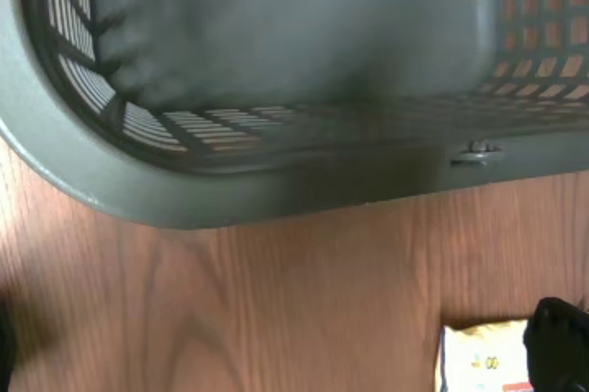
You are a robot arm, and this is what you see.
the grey basket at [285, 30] distance from fingertips: 36 cm
